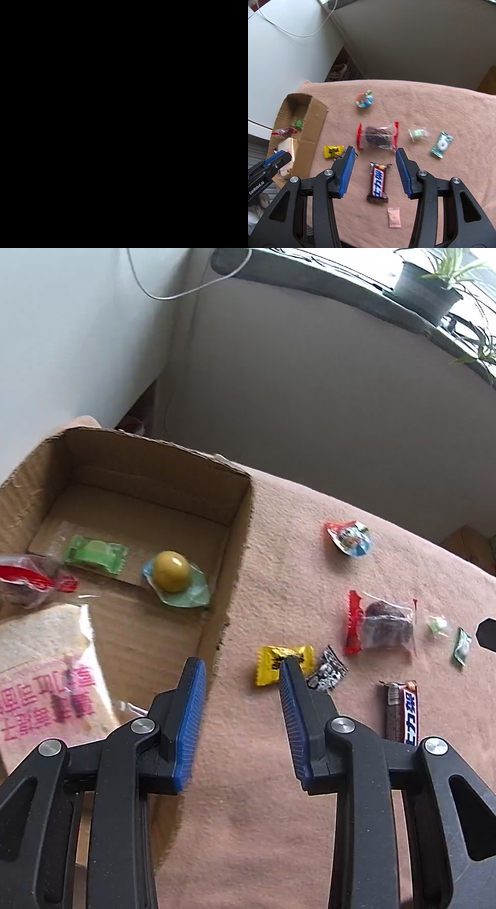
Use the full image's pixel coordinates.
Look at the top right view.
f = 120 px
- Is the yellow candy at column 333, row 151 located more distant from the camera compared to the green mint packet at column 441, row 145?
- Yes.
- Is the red-and-blue jelly cup at column 365, row 98 located more distant from the camera compared to the chocolate bar at column 378, row 182?
- Yes.
- Is the spot at column 318, row 171 located more distant from the camera compared to the pink sachet at column 393, row 217?
- Yes.
- Is the spot at column 326, row 125 located more distant from the camera compared to the spot at column 423, row 186?
- Yes.
- Is the spot at column 347, row 176 located more distant from the camera compared to the spot at column 387, row 22?
- No.
- Is the spot at column 301, row 164 located more distant from the camera compared to the spot at column 323, row 112?
- No.
- Next, the distance between the green mint packet at column 441, row 145 and the chocolate bar at column 378, row 182. Give it in mm. A rough figure will do. Don't use digits.
- One hundred thirty-one millimetres.
- What's the 3D distance the pink sachet at column 393, row 217 to the yellow candy at column 333, row 151? Give it in mm. A rough figure will do. Don't use digits.
- One hundred eighty-eight millimetres.
